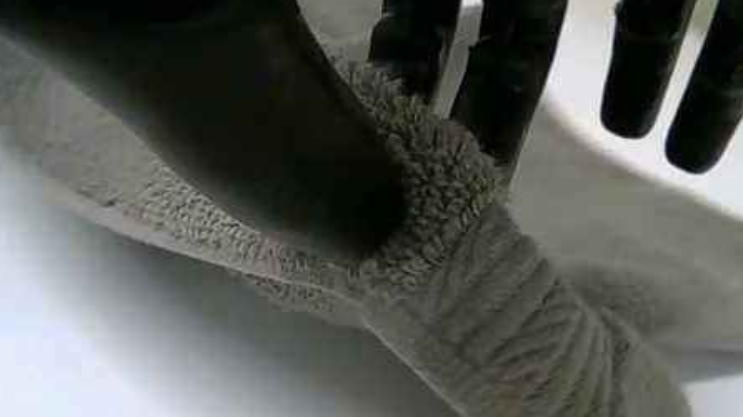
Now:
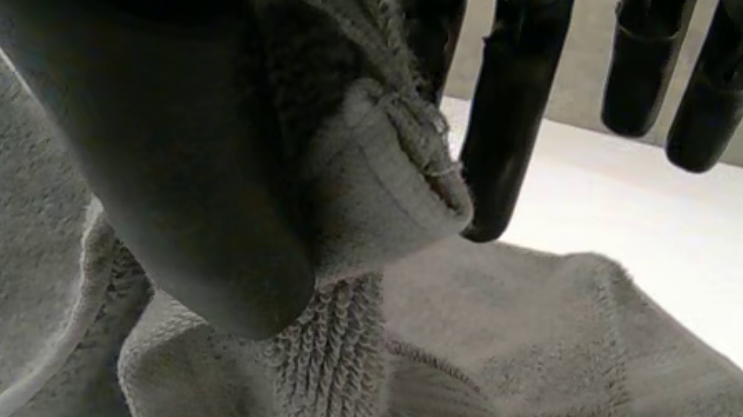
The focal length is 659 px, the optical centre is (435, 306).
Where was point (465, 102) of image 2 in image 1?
out of view
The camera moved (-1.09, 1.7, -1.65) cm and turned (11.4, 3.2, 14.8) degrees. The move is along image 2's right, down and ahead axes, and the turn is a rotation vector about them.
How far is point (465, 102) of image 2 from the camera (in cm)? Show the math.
Same point in image 1: out of view, so can't triangulate
Depth: about 86.0 cm
